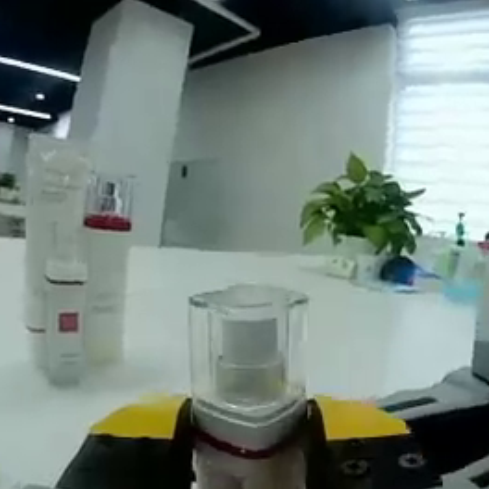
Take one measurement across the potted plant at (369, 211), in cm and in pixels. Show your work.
Real span ≈ 27.3 cm
Edges: (345, 252), (390, 176)
Span in the image = √((390 − 345)² + (252 − 176)²) = 88 px
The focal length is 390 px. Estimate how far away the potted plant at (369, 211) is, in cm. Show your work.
Depth = focal length × real span / span in the image = 390 × 27.3 / 88 = 121.0 cm
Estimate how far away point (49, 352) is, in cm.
24.6
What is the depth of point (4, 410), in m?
0.192
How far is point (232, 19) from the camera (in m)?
3.006
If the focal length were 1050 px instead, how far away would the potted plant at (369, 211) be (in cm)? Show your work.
Depth = focal length × real span / span in the image = 1050 × 27.3 / 88 = 325.7 cm
